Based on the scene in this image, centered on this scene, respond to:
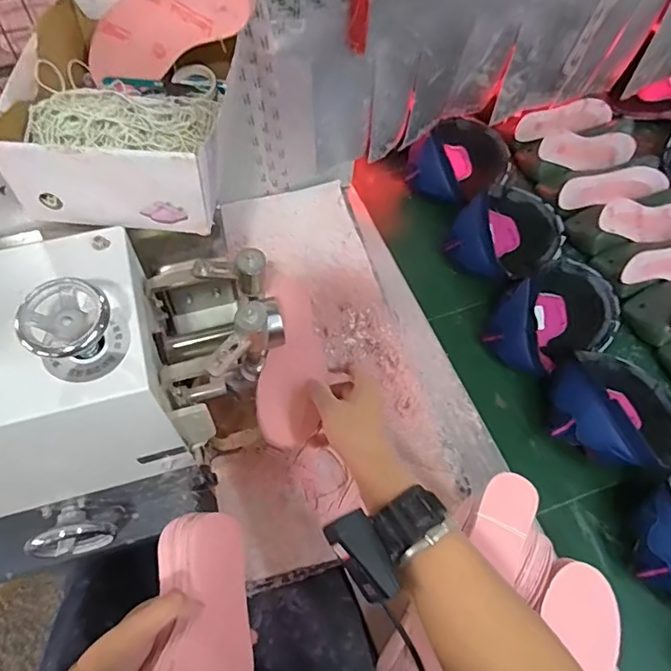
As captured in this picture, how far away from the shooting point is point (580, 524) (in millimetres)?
657

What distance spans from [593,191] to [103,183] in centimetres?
78.7

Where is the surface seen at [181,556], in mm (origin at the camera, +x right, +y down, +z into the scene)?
(-144, 205, 444)

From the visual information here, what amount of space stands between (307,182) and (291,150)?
0.07 metres

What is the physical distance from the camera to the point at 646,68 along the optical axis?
3.110 feet

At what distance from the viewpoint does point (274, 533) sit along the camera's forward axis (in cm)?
58.4

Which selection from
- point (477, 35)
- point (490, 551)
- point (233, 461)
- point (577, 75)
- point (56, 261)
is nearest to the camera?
point (56, 261)

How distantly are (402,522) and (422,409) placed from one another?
29.0 cm

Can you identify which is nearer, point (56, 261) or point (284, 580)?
point (56, 261)

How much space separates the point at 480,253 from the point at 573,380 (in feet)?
0.78

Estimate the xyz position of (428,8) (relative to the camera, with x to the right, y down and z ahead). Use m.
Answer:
(0.114, -0.413, 0.680)

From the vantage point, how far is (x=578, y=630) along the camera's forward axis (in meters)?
0.50

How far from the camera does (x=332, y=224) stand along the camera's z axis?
0.81m

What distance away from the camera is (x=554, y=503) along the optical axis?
2.210 ft

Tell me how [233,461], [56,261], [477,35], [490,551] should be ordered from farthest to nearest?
1. [477,35]
2. [233,461]
3. [490,551]
4. [56,261]

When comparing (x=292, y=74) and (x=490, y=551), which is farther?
(x=292, y=74)

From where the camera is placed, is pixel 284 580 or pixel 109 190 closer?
pixel 109 190

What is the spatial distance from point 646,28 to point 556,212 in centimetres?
30.1

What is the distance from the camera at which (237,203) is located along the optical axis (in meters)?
0.82

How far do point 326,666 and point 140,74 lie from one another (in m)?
0.64

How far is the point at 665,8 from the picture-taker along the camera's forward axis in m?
0.85

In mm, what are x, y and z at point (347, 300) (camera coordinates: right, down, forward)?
(14, -49, 754)

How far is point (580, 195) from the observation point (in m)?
0.89
